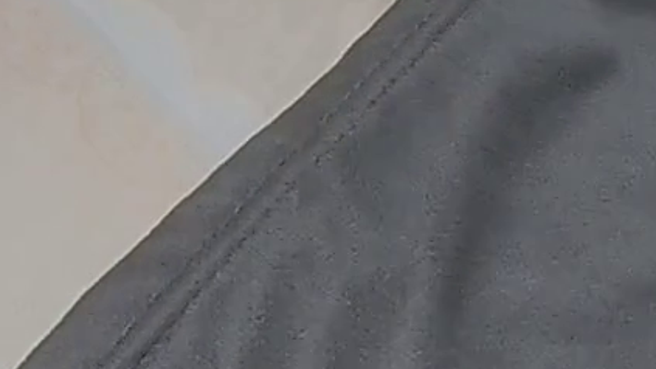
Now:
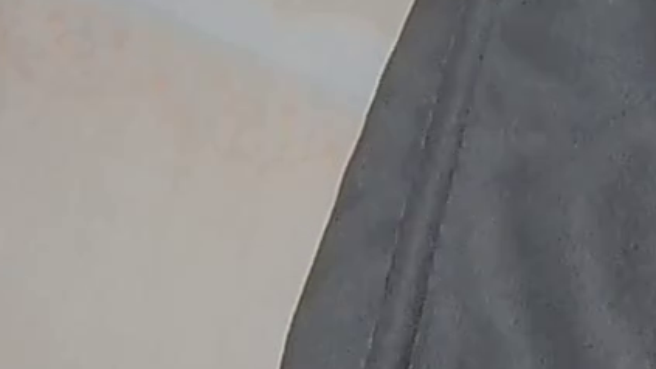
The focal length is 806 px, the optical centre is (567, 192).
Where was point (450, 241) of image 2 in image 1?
[222, 285]
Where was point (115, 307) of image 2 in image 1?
out of view
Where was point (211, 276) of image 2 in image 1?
[49, 240]
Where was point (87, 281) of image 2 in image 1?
out of view
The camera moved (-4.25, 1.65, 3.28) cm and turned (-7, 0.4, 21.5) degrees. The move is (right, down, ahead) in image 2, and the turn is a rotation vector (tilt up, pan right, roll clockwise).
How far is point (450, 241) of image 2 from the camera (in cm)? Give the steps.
Same point in image 1: (222, 285)
Lens distortion: too large to triangulate
Estimated depth ≈ 11.8 cm
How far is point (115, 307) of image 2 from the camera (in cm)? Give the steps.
Same point in image 1: out of view, so can't triangulate
Estimated depth ≈ 9.8 cm
